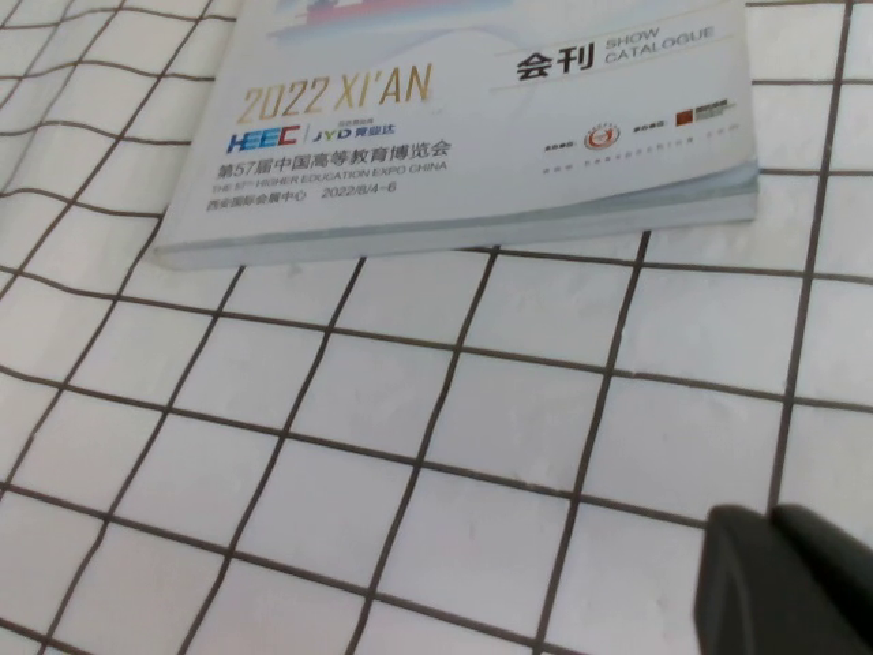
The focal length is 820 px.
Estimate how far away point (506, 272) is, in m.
0.284
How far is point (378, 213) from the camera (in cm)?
30.1
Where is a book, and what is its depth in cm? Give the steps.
Position in the image: (371, 126)
Edge pixels: (196, 135), (751, 102)
Apparent size = sqrt((751 - 196)^2 + (135 - 102)^2) = 556 px
Physical size: about 22.3 cm
Distance = focal length * physical size / apparent size = 820 * 22.3 / 556 = 32.9 cm
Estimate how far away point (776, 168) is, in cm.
27.3
